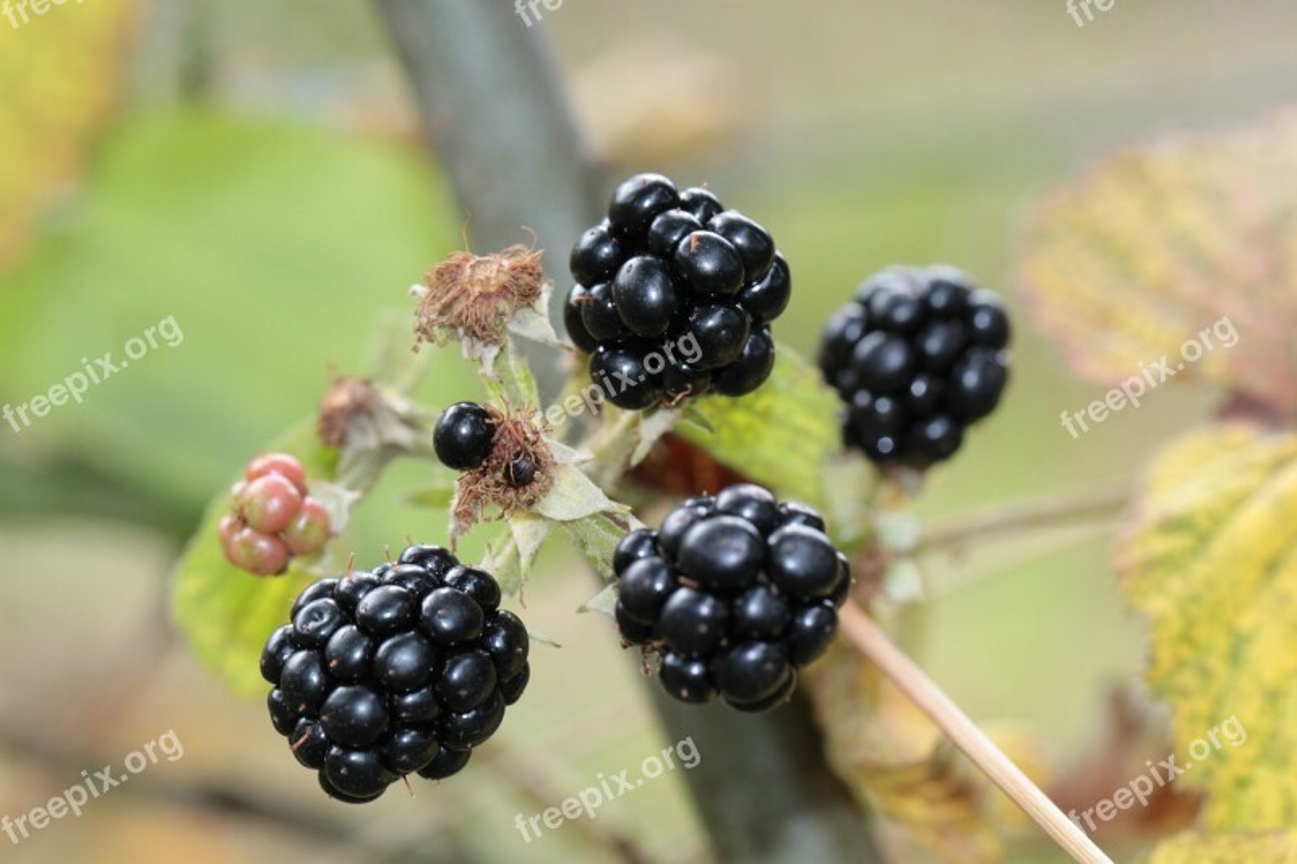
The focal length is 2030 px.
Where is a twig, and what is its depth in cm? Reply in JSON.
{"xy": [1022, 519], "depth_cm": 18.4}
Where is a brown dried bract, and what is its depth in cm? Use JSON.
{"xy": [479, 294], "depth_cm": 14.7}
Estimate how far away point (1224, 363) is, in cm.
19.6
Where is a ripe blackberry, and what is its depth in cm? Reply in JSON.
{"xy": [394, 671], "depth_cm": 13.9}
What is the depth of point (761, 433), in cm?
16.6
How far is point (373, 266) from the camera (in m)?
0.260
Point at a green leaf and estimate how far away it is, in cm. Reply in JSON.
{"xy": [231, 590], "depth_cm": 17.2}
